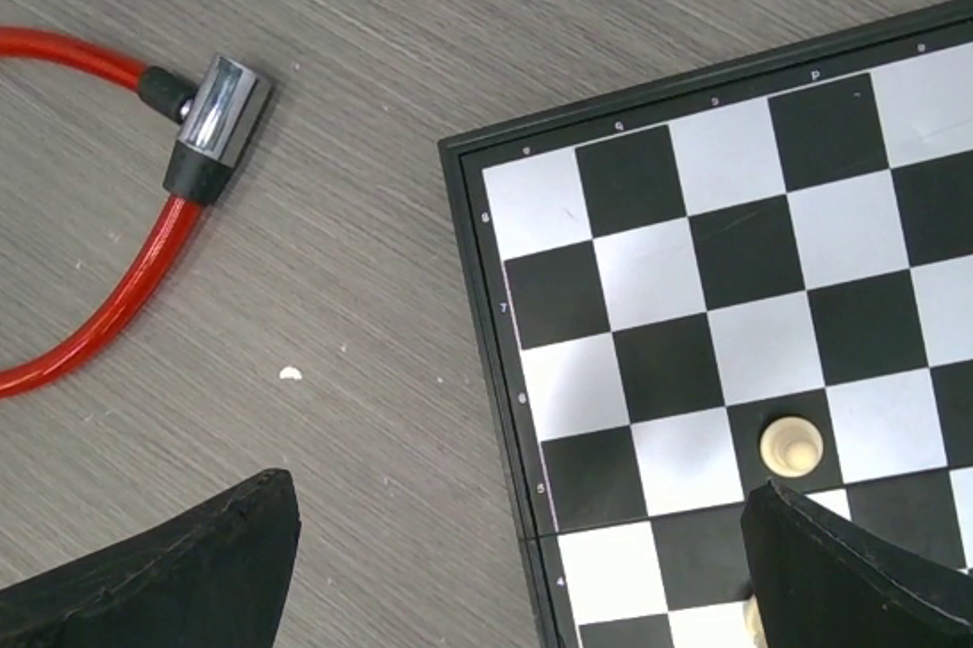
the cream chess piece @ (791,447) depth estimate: 0.27 m
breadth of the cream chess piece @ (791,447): 0.02 m
